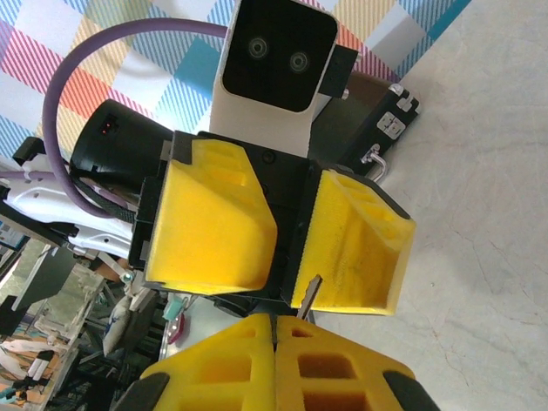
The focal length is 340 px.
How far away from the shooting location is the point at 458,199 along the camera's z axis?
0.393 meters

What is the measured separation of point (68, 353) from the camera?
2809 mm

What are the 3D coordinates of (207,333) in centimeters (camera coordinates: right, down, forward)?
(-15.1, 29.2, 77.7)

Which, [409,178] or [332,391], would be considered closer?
[332,391]

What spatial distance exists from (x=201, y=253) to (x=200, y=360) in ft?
0.083

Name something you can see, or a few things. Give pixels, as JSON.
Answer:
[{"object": "key", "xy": [308, 294]}]

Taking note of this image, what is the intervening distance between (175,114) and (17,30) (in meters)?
0.294

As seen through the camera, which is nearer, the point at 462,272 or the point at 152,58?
the point at 462,272

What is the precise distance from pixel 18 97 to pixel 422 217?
2.441 feet

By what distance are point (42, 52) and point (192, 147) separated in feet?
2.245

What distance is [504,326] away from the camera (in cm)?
29.1

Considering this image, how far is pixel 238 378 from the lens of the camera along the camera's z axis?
7.3cm

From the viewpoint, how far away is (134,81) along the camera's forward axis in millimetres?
646

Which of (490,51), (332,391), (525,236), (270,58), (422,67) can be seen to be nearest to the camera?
(332,391)

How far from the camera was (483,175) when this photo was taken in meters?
0.381

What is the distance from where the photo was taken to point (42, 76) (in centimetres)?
62.9

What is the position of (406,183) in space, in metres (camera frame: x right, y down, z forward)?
(0.185, -0.031, 0.479)

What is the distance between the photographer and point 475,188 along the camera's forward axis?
382 millimetres
